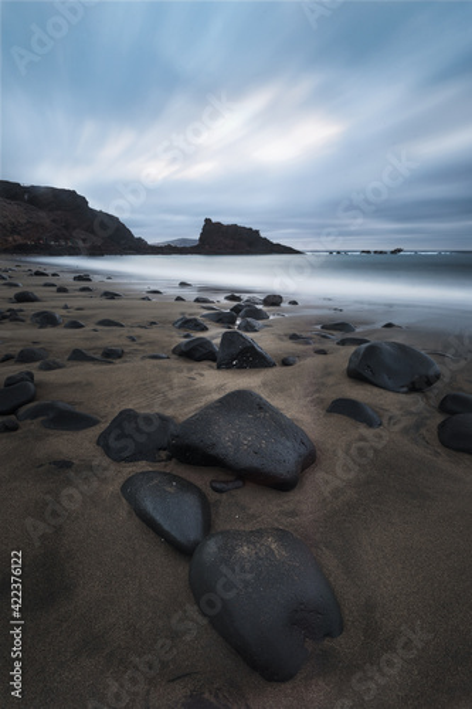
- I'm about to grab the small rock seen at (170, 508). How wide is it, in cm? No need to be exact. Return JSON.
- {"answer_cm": 18}
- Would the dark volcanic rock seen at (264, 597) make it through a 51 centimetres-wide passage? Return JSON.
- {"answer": true}
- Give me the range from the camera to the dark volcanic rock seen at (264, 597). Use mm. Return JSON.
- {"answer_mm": 973}
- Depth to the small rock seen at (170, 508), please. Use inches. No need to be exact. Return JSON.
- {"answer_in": 47}
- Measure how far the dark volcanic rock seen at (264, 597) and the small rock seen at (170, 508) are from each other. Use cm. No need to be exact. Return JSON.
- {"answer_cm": 37}
